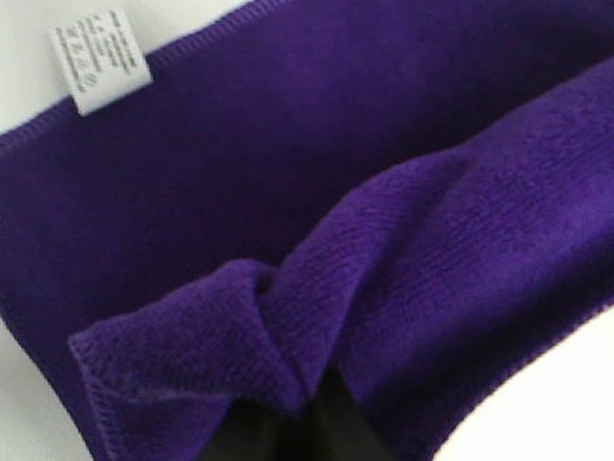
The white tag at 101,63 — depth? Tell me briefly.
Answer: I'd estimate 225mm.
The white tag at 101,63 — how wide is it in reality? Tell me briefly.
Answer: Best guess: 26mm.
